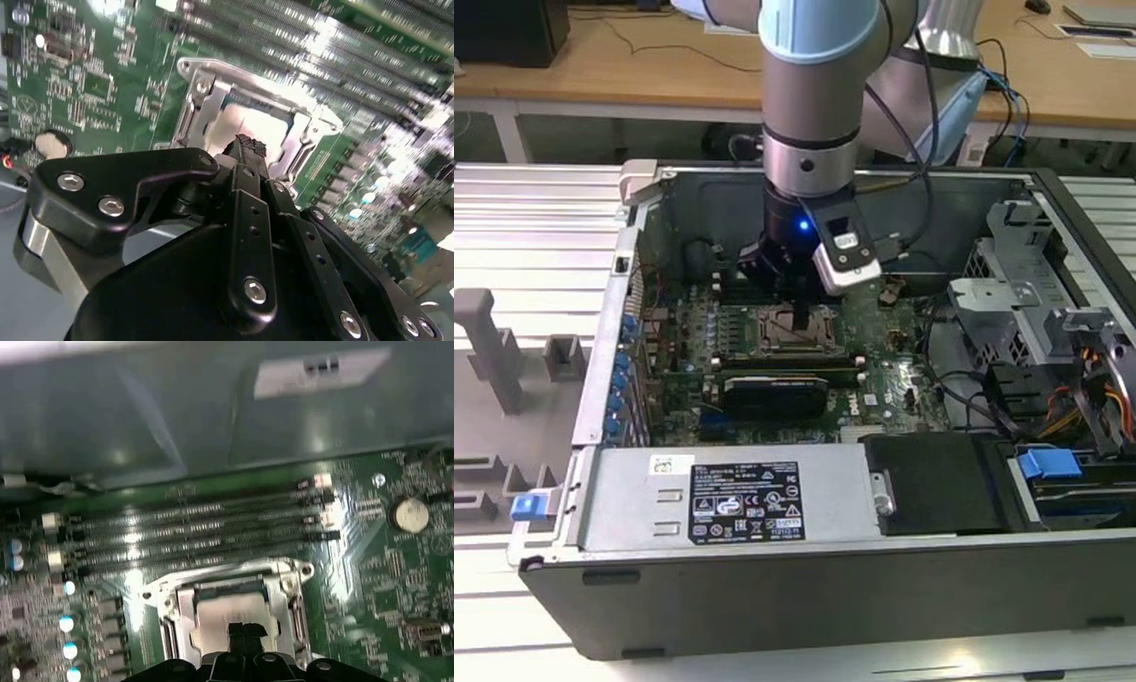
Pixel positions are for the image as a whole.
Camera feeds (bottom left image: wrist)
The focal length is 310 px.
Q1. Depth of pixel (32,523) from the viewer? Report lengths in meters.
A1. 0.179 meters

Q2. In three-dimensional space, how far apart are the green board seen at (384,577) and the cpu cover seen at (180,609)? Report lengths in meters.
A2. 0.122 meters

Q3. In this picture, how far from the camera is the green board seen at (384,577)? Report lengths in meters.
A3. 0.186 meters

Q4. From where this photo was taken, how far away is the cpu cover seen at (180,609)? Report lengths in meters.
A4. 0.174 meters

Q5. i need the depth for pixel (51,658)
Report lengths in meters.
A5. 0.175 meters

